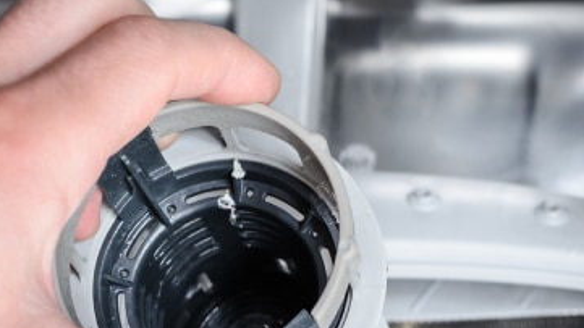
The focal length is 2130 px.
Give me the range from the camera to the gray spray arm at pixel x=575, y=244. Answer in centimeters. Answer in a sentence.
Relative to the camera, the gray spray arm at pixel x=575, y=244 sits at a depth of 73 cm.
Range to the black plastic filter part, in centimeters? Answer in a sentence.
Measured from the camera, the black plastic filter part is 65 cm away.
Tell me if pixel x=393, y=186 is farther away than pixel x=154, y=246.
Yep
Tell me how far into the scene pixel x=41, y=193 sits, measured from the camera. Answer in centimeters. Tell me briefly.
From the lens, pixel x=41, y=193 is about 56 cm away.
Not the pixel distance, the real one: how far is the gray spray arm at pixel x=575, y=244 from the black plastic filter part at pixel x=207, y=256, in centimeters? Answer in a sentence.
As the crow flies, the gray spray arm at pixel x=575, y=244 to the black plastic filter part at pixel x=207, y=256 is 15 cm.
Let me know the depth of pixel x=442, y=210. Answer in centimeters. Tell me briefly.
The distance from the camera to pixel x=442, y=210 is 74 cm.
need distance pixel x=41, y=193 to pixel x=393, y=186
Answer in centimeters. Answer in a sentence.
Measured point to point, pixel x=41, y=193 and pixel x=393, y=186 are 22 cm apart.
